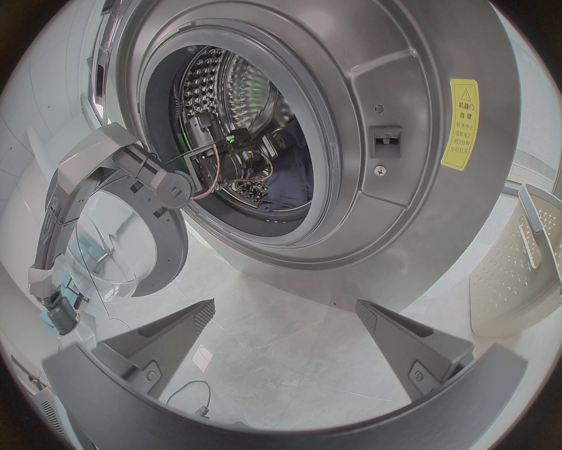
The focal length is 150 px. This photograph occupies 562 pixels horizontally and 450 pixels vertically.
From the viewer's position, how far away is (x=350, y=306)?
34.1 cm

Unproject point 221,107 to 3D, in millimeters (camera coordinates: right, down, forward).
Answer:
(-189, -361, 382)

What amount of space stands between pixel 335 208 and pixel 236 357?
56.3 cm

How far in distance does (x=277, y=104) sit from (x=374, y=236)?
0.370m

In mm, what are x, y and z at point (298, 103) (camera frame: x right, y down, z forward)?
(11, -78, 83)

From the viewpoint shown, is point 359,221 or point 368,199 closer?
point 368,199

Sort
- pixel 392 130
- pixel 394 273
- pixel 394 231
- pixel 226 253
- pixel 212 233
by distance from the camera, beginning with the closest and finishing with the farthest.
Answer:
1. pixel 392 130
2. pixel 394 231
3. pixel 394 273
4. pixel 212 233
5. pixel 226 253

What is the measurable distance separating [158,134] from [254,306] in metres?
0.567

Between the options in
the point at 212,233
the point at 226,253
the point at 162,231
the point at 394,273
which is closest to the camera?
the point at 394,273

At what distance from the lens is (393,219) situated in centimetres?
11.4

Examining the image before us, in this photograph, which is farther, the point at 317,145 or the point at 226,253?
the point at 226,253

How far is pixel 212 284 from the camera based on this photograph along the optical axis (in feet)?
2.114

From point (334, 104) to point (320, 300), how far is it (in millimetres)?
468

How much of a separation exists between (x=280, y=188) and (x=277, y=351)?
0.472m

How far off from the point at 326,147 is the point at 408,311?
0.505m

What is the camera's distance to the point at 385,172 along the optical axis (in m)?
0.091

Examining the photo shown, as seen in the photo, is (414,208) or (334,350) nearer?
(414,208)

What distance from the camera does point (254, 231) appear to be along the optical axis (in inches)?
11.62

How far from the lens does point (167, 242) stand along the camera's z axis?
322 millimetres

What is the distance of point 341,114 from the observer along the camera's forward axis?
0.080 m

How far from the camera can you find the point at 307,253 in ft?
0.757

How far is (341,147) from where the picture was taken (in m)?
0.095

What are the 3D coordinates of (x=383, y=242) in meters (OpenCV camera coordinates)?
(0.104, 0.019, 0.136)
